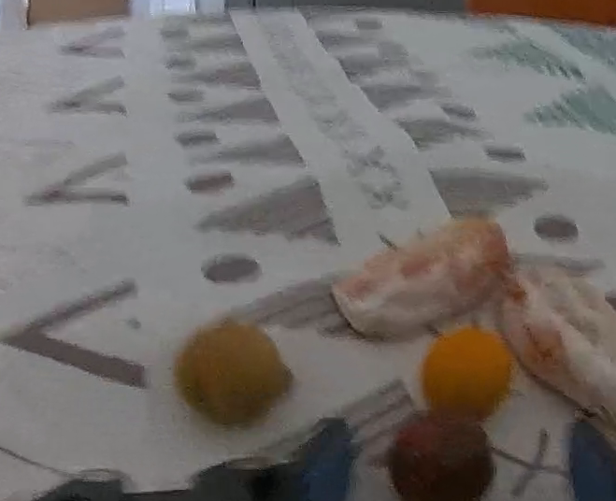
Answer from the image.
### Could you estimate how far pixel (177, 48) is from the camera, in centimeters? Round it.
39

### Tell me the distance from the camera to pixel (557, 220). Answer in centimeters. Round it.
26

### Pixel (211, 449) closer than 40cm to the lens?
yes

### How far does the camera sit from pixel (312, 389), in centimeters? Round it.
19

### Looking at this photo, what's the depth of pixel (530, 420), in centimeters? Round it.
18

### From the viewpoint of this shot, is pixel (484, 354) under 10cm away?
no

### For this image, determine the depth of pixel (550, 357). Answer in centimeters. Round it.
18

